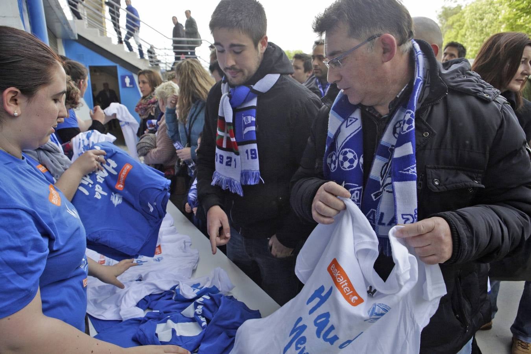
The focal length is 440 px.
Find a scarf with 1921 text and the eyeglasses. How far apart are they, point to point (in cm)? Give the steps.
Scarf with 1921 text: at (238, 135), depth ≈ 128.2 cm
Eyeglasses: at (338, 58), depth ≈ 93.7 cm
Offset in the image plane ≈ 26.8 cm
Depth offset = 128.2 − 93.7 = 34.5 cm
Straight-line distance = √(offset in the image plane² + depth offset²) = √(26.8² + 34.5²) = 43.7 cm
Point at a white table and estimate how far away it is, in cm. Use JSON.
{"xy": [221, 261], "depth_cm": 150.9}
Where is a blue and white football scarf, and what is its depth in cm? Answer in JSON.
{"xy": [386, 163], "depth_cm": 92.4}
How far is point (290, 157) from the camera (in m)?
1.254
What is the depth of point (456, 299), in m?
0.924
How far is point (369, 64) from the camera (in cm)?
91.3
